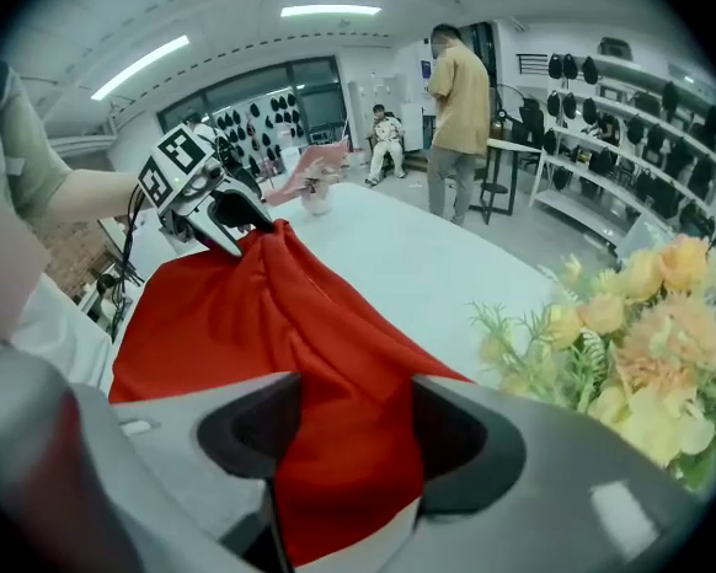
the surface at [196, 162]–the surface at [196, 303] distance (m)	0.177
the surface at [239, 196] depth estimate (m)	0.239
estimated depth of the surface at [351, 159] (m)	3.222
